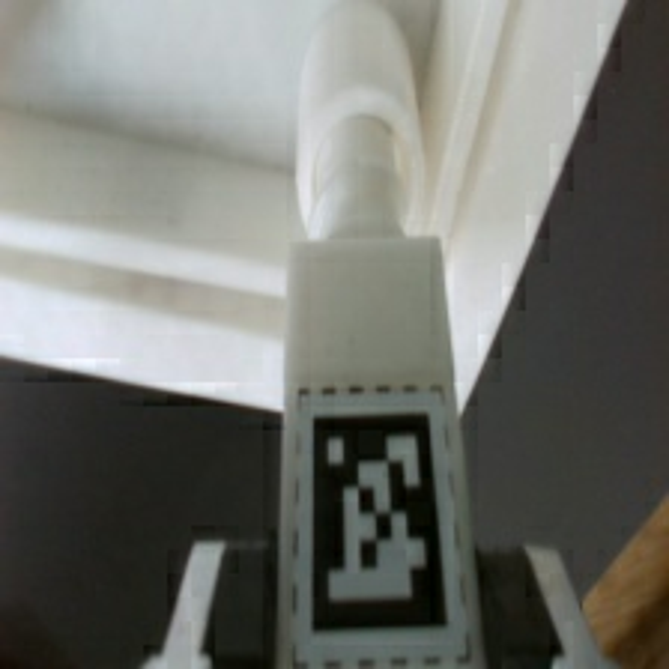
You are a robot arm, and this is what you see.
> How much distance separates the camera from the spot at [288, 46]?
13.3 cm
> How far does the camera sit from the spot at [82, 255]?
13.4 cm
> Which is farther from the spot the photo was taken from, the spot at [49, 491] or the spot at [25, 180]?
the spot at [49, 491]
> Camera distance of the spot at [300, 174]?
11.8 cm
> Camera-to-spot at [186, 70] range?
13.5 cm
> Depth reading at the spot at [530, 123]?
11.5 cm
